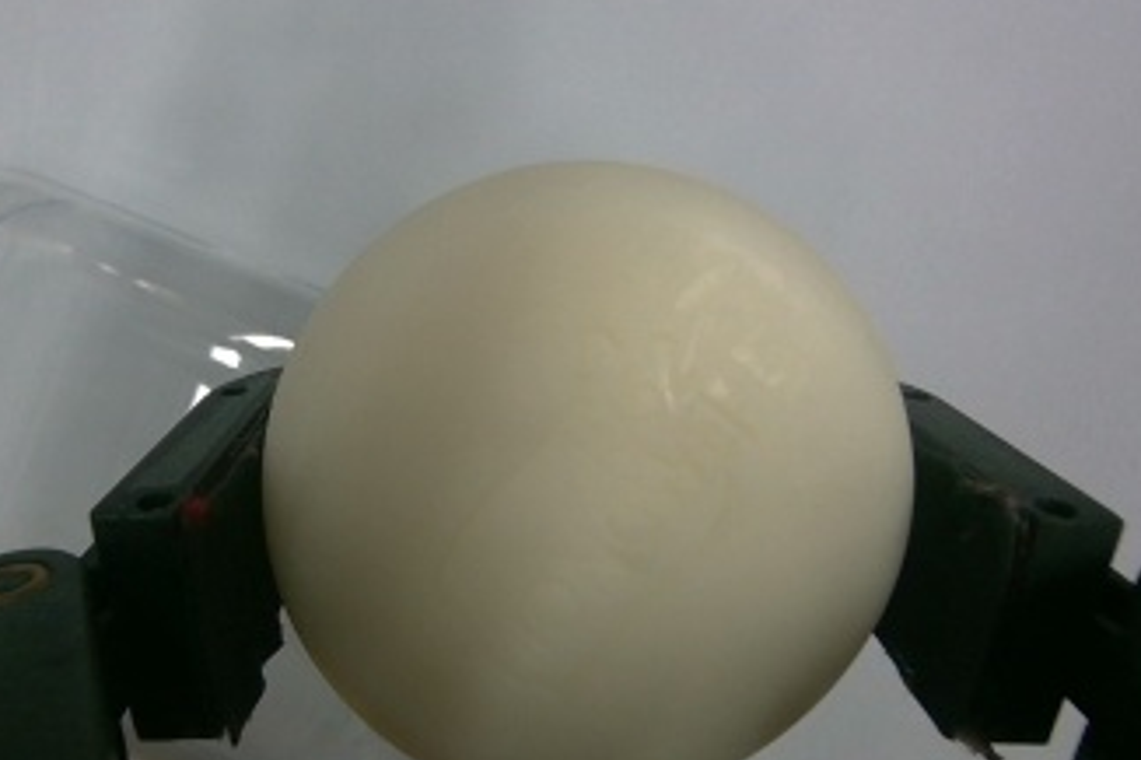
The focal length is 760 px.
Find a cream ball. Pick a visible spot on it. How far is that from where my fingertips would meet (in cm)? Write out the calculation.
Where the fingertips would meet: at (558, 446), depth ≈ 11.4 cm
Cream ball: at (589, 439), depth ≈ 6.7 cm
Ahead = object depth - fingertip depth = 6.7 - 11.4 = -4.7 cm
Right of the fingertips ≈ -0.1 cm
Down from the fingertips ≈ -0.4 cm
Distance = sqrt(ahead^2 + right^2 + down^2) = sqrt((-4.7)^2 + (-0.1)^2 + (-0.4)^2) = 4.7 cm
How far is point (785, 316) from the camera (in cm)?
6.9
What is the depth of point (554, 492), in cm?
6.8
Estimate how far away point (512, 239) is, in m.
0.07
